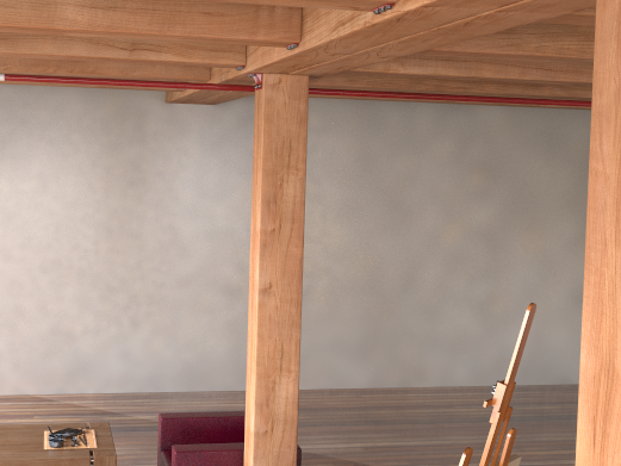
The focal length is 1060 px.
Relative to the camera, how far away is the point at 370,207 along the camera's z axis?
1171cm

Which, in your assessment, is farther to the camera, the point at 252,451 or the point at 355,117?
the point at 355,117

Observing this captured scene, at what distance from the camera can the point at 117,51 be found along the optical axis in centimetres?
635

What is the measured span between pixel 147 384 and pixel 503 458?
8.15 m

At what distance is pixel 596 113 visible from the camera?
260 centimetres

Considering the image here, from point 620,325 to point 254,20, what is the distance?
3.03 metres

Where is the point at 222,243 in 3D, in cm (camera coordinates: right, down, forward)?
(-95, 11, 1134)

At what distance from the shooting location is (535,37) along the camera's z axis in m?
5.42

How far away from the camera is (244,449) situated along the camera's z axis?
276 inches

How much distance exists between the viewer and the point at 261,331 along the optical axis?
6.70 metres

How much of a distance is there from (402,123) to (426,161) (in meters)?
0.51

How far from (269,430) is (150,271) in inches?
186

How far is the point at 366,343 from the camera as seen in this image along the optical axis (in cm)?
1183

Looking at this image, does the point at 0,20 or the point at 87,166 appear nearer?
the point at 0,20

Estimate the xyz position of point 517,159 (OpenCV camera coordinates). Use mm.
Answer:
(2367, -846, 12094)

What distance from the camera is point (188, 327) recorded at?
11326 millimetres

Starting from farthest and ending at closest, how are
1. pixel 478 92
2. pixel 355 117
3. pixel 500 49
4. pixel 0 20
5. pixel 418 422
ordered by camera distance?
1. pixel 355 117
2. pixel 418 422
3. pixel 478 92
4. pixel 500 49
5. pixel 0 20

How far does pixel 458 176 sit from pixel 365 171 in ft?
3.60

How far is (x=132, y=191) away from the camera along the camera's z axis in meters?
11.1

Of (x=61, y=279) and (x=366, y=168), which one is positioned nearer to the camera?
(x=61, y=279)

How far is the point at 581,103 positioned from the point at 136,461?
15.0ft

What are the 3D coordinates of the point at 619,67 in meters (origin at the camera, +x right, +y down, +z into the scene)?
(0.73, -0.39, 2.50)

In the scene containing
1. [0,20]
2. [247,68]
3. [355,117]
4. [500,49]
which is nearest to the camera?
[0,20]
